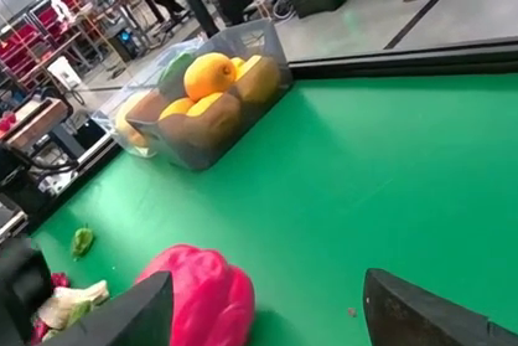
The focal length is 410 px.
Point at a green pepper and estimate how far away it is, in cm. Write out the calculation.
Pixel: (84, 236)
Edge pixels: (76, 258), (87, 226)
Span in pixels = sqrt((87 - 76)**2 + (258 - 226)**2) = 34 px
True span ~ 4.4 cm
Depth = focal length * true span / span in pixels = 410 * 4.4 / 34 = 53.1 cm
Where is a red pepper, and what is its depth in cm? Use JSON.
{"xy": [213, 289], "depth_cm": 24.4}
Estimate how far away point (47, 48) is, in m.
4.136
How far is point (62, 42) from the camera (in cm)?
418.6
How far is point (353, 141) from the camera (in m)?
0.369
